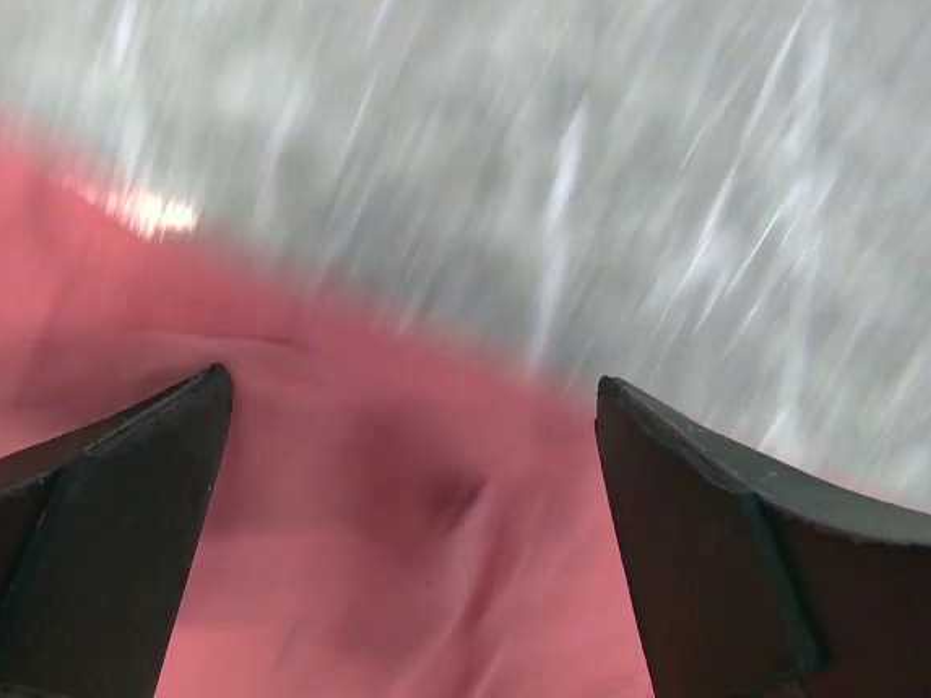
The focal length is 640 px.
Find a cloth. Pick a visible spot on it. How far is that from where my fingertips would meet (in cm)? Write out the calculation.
Where the fingertips would meet: at (411, 388), depth ≈ 14.9 cm
Cloth: at (408, 539), depth ≈ 19.7 cm
Forward = object depth - fingertip depth = 19.7 - 14.9 = 4.8 cm
Right of the fingertips ≈ -0.3 cm
Down from the fingertips ≈ 5.3 cm
Distance = sqrt(forward^2 + right^2 + down^2) = sqrt(4.8^2 + (-0.3)^2 + 5.3^2) = 7.2 cm
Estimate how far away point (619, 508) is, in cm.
12.9
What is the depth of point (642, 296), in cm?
21.6
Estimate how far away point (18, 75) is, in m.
0.153
